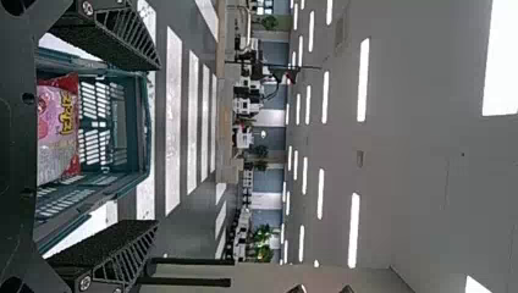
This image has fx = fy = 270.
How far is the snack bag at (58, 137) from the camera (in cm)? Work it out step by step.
Actual size ~ 16.3 cm
Edge pixels: (57, 78), (59, 179)
Apparent size = sqrt((59 - 57)**2 + (179 - 78)**2) = 101 px
Depth = focal length * actual size / apparent size = 270 * 16.3 / 101 = 43.6 cm
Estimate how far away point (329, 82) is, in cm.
621.8
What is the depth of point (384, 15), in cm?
354.5
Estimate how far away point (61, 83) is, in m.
0.434
